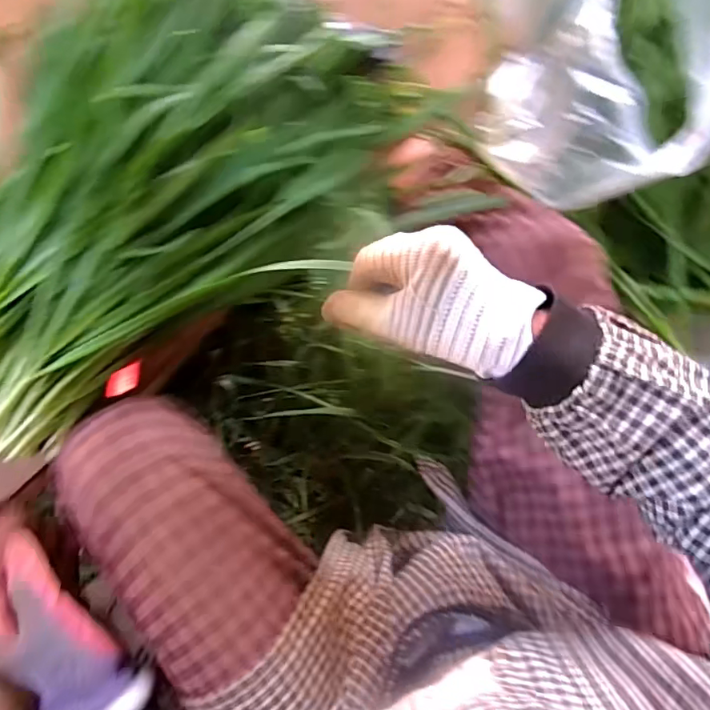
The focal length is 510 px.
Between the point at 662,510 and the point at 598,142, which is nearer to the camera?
the point at 662,510

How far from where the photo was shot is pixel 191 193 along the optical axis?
1.128 ft

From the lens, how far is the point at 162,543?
329 millimetres

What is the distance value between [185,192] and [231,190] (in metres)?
0.033

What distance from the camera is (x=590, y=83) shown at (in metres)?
0.392

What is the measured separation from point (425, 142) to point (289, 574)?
352 millimetres

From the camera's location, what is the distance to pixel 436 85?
40.3 centimetres

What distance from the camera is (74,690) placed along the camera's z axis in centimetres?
31.4

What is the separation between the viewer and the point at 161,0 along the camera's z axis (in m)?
0.354

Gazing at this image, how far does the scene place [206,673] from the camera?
335 mm

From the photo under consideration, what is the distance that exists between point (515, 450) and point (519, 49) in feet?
1.210

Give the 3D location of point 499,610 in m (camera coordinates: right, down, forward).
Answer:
(0.100, 0.183, 0.382)

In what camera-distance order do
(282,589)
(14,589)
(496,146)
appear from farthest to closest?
(496,146) → (282,589) → (14,589)

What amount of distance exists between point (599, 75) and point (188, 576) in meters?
0.467

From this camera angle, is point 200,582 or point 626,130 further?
point 626,130

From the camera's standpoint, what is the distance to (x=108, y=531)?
1.066ft

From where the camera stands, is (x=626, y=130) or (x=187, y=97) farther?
(x=626, y=130)

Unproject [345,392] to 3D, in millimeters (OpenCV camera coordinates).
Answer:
(-15, 44, 605)

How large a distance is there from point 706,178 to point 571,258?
211 millimetres

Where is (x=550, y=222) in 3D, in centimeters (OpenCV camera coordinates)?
(16.3, -11.3, 44.7)

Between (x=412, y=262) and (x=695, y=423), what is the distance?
0.552 ft

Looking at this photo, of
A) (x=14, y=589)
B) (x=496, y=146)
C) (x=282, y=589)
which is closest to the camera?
(x=14, y=589)

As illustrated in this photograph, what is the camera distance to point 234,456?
660 millimetres
